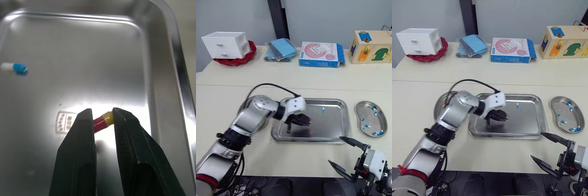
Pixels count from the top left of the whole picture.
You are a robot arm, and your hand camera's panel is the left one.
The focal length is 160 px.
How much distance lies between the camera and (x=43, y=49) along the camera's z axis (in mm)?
169

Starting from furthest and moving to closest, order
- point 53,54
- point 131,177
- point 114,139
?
point 53,54, point 114,139, point 131,177

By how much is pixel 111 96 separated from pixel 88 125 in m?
0.077

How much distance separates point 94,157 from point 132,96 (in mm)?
97

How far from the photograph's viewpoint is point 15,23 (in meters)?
0.184

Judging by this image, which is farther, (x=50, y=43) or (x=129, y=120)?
(x=50, y=43)

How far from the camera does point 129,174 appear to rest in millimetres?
67

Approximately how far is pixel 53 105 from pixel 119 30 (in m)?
0.113

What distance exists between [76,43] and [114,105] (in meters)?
0.083

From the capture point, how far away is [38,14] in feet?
0.611

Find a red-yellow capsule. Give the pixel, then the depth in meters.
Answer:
(103, 119), 0.101 meters

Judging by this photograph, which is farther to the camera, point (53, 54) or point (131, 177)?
point (53, 54)

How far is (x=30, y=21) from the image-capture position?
0.185 m

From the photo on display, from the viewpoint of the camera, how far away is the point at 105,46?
176 mm

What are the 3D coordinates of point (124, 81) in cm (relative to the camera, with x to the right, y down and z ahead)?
(2.5, -1.6, 15.7)

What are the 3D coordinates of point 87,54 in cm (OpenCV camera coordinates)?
(-1.1, -4.6, 16.9)

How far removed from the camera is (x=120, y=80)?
15.7 centimetres

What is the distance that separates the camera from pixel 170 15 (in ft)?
0.534
